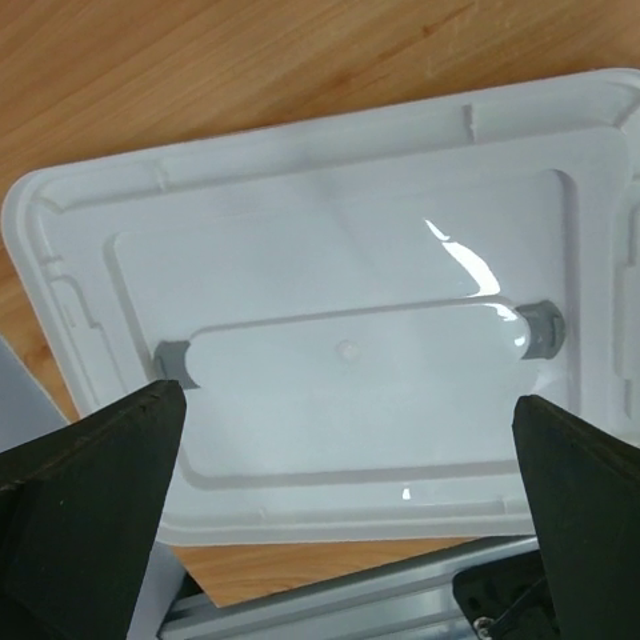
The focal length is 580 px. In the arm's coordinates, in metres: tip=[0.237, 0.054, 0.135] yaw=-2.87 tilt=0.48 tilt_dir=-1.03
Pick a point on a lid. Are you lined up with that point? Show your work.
Lid: pixel (379, 270)
Spot straight below the gripper: (388, 260)
Gap right in the image ≈ -0.004 m
Gap up in the image ≈ -0.005 m
Image right, in the arm's axes = (cos(yaw), sin(yaw)) = (cos(-2.87), sin(-2.87)) = (-0.963, -0.268)
Image up, in the arm's axes = (-sin(yaw), cos(yaw)) = (0.268, -0.963)
Move = gap right * image right + gap up * image up = -0.004 * (-0.963, -0.268) + (-0.005) * (0.268, -0.963) = (0.003, 0.006) m
Goal = tip + move = (0.237, 0.054) + (0.003, 0.006) = (0.240, 0.060) m
Length of the move = sqrt(0.003^2 + 0.006^2) = 0.007 m
Lined up (within 0.02 m)? 0.007 < 0.02, so yes
